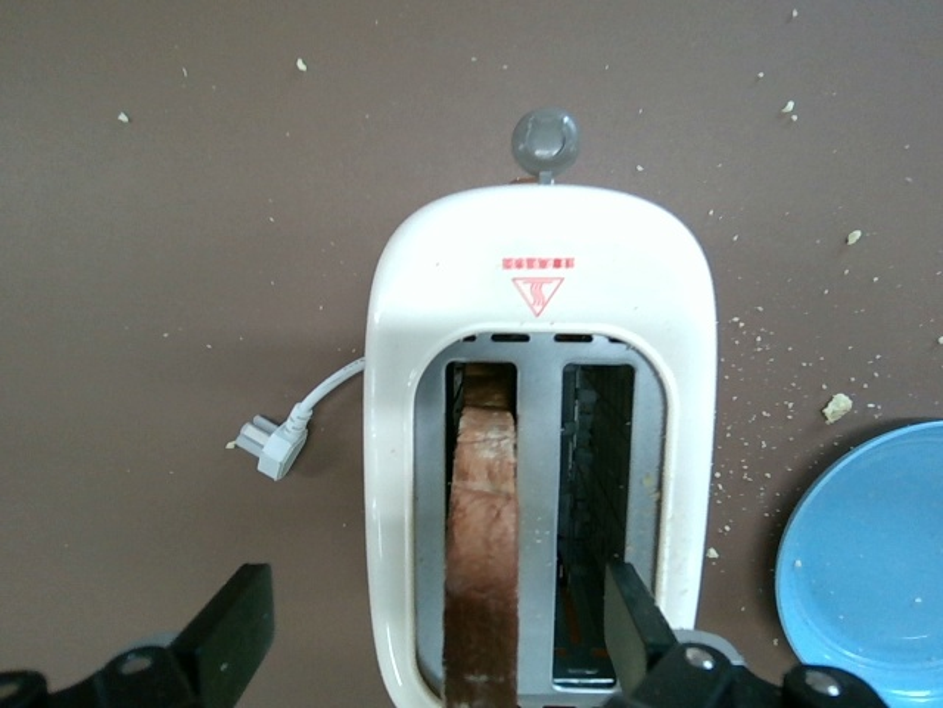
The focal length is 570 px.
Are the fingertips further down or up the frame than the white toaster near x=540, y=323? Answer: down
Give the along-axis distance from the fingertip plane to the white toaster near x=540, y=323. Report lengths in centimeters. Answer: 3.8 centimeters
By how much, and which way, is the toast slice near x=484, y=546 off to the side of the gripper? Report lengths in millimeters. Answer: right by 12 millimeters
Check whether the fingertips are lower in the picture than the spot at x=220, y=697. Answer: no
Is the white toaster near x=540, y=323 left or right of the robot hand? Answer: right
